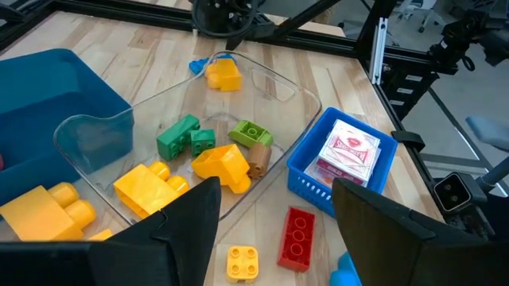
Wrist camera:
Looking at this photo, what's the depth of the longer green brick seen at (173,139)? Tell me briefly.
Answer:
Depth: 0.334 m.
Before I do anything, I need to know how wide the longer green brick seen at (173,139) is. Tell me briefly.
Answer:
Around 0.031 m across.
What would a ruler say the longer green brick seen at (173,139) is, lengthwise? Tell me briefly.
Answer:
0.067 m.
